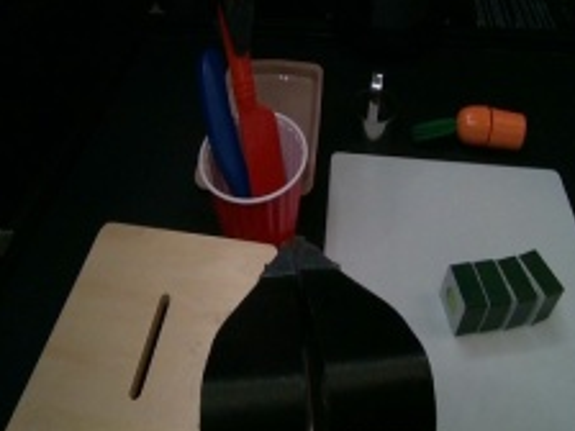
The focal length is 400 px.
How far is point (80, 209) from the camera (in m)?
0.470
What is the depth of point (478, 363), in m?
0.346
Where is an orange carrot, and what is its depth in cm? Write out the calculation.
Location: (483, 124)
Opposite edges: (458, 122), (524, 132)
Size in the image = √((524 - 458)² + (132 - 122)²) = 67 px
Actual size ≈ 7.5 cm
Distance = focal length × actual size / size in the image = 400 × 7.5 / 67 = 44.8 cm
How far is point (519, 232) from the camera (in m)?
0.424
